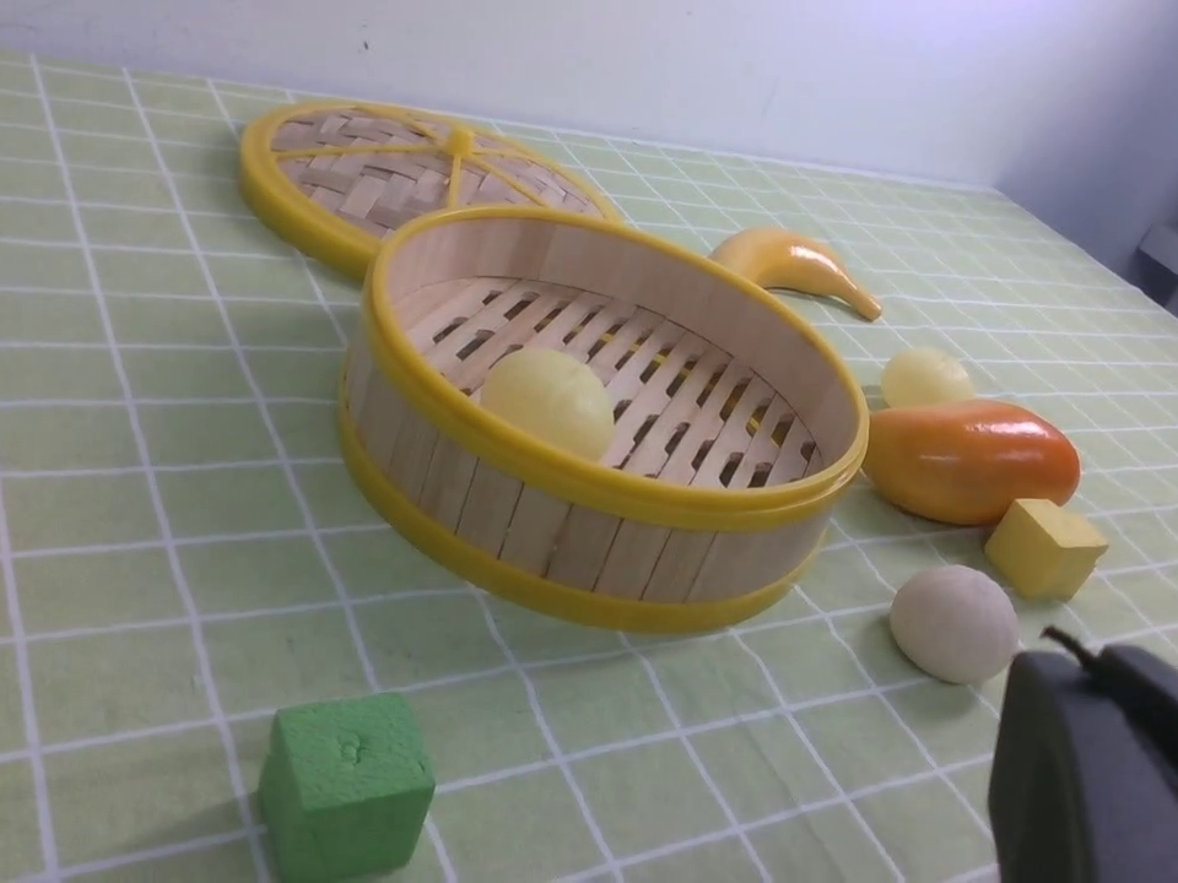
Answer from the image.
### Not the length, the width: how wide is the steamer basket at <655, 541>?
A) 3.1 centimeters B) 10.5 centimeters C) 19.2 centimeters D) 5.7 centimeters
C

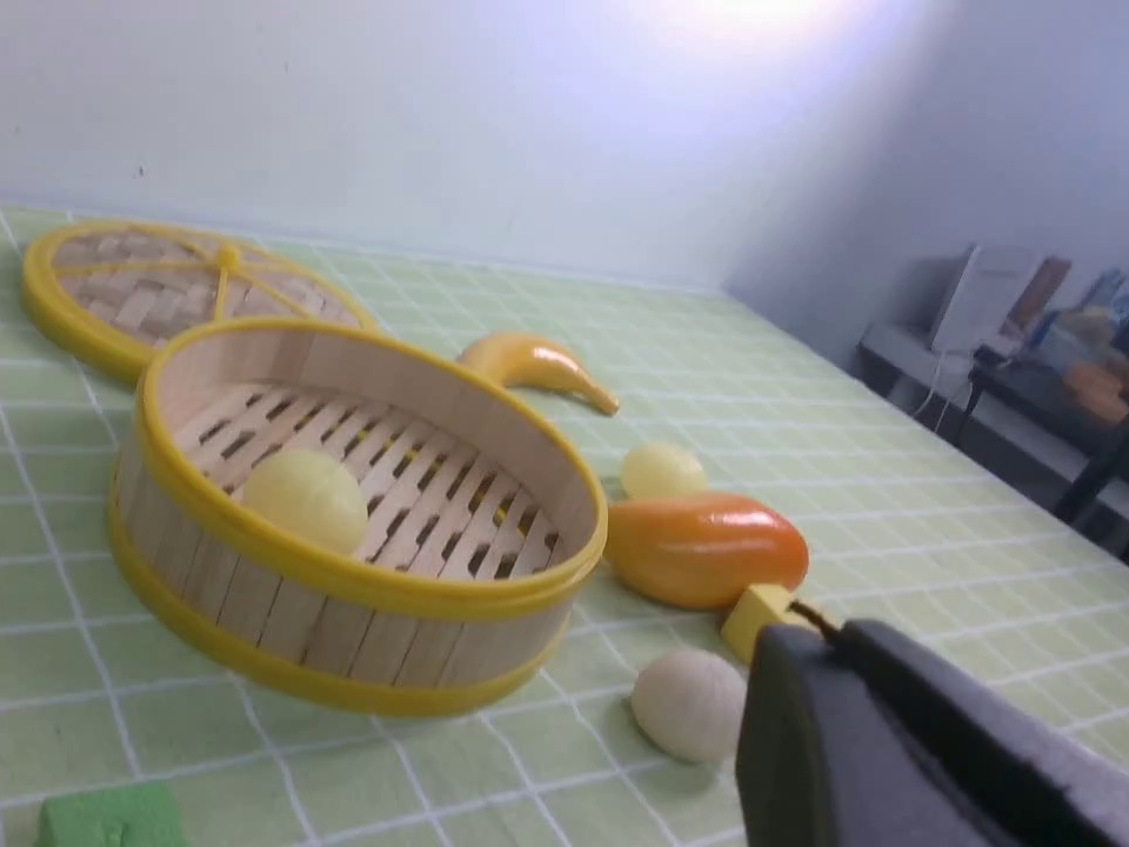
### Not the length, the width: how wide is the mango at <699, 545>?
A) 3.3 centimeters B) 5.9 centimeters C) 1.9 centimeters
B

